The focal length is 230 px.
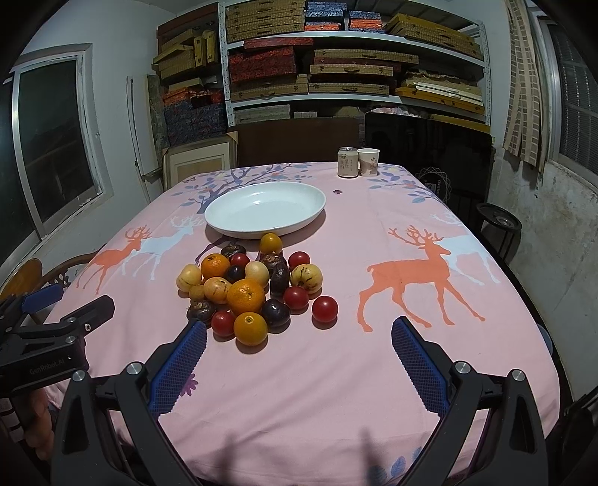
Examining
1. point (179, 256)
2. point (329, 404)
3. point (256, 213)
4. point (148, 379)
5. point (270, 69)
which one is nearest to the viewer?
point (148, 379)

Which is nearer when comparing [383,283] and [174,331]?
[174,331]

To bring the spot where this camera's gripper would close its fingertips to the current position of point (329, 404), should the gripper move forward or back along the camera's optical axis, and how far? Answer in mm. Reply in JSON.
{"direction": "forward", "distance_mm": 50}

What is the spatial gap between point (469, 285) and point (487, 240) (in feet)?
5.02

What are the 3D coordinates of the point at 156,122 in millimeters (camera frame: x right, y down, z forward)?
(-1155, -1060, 1346)

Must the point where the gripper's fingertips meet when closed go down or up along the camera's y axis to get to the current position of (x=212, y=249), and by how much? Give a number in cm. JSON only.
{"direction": "up", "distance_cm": 4.6}

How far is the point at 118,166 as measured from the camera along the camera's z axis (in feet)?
3.66

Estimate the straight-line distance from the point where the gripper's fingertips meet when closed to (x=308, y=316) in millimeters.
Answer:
149

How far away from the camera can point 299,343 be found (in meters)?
0.24

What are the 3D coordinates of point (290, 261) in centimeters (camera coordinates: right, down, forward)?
(-1.5, 1.0, 33.6)

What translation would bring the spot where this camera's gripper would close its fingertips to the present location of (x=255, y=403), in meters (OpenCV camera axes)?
(-0.044, 0.105, 0.054)

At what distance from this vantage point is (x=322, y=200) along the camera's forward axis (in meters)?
0.47

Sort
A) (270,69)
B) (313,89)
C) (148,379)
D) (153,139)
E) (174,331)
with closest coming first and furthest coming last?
(148,379) → (174,331) → (270,69) → (313,89) → (153,139)

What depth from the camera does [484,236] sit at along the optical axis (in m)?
1.34

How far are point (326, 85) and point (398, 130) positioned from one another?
546mm

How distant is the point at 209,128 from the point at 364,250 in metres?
1.67

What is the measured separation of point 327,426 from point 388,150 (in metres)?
1.49

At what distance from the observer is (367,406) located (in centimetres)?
17.3

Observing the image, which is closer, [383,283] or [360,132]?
[383,283]

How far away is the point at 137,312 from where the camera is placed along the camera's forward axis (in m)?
0.28

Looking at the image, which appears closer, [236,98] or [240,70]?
[240,70]

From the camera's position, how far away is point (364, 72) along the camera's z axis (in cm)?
107.3

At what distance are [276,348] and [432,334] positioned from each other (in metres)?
0.18

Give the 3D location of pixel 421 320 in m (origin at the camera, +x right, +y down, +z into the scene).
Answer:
(0.149, 0.081, 0.247)

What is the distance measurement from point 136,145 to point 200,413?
1806 mm

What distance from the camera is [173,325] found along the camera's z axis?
0.26 m

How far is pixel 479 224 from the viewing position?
1386 millimetres
